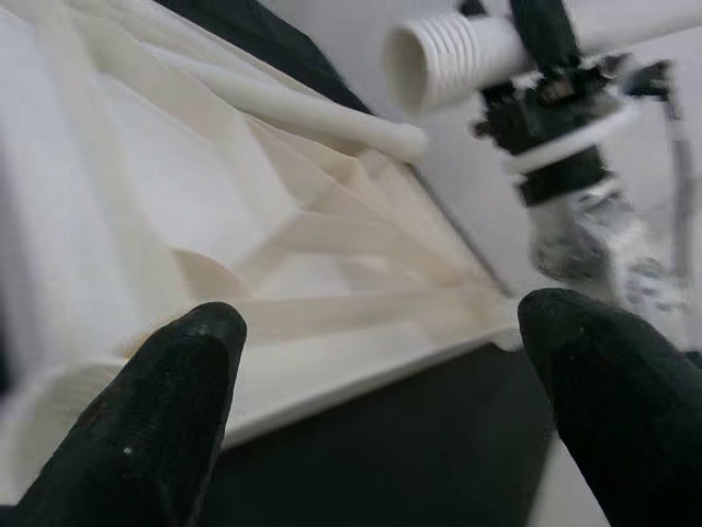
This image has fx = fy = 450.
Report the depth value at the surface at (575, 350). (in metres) 0.077
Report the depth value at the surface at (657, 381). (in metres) 0.063
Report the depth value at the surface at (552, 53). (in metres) 0.249
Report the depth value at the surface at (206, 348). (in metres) 0.080
